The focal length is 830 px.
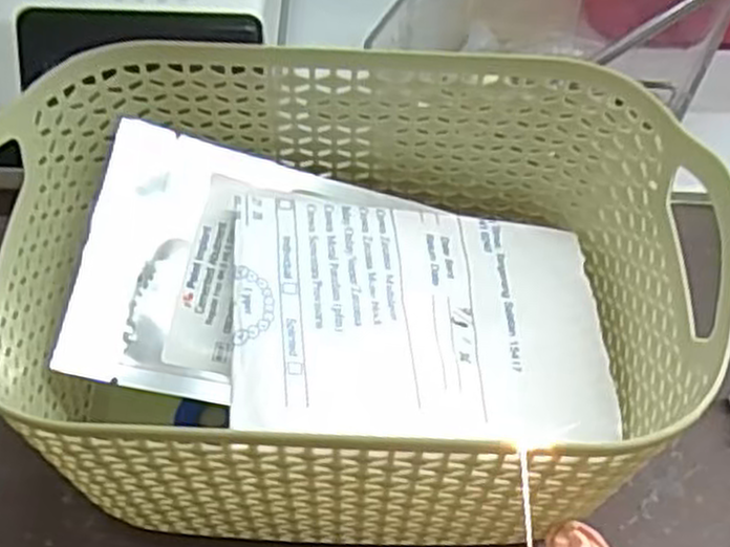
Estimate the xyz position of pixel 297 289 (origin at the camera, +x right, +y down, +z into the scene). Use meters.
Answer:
(-0.018, 0.005, 0.223)

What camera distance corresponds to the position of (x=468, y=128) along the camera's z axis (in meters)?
0.25

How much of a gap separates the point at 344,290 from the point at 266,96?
0.197 feet

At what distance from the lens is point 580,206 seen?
25.7 centimetres

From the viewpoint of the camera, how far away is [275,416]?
19.8 centimetres

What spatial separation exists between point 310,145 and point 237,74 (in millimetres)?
30

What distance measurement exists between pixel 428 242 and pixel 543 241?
0.04 meters

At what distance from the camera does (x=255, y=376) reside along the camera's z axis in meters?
0.20

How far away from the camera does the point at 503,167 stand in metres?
0.26

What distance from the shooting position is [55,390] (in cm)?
22.3

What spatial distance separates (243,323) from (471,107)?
0.09 meters

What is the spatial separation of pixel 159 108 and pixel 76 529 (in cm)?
12.2

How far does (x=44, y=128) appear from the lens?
0.22 m

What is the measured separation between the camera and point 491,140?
0.25m

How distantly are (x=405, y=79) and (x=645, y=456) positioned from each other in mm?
123

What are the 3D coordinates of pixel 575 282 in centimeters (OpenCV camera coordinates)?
(6.2, 0.3, 24.7)

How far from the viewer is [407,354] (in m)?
0.22

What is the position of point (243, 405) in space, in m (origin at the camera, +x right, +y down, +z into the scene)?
(-0.030, 0.032, 0.199)
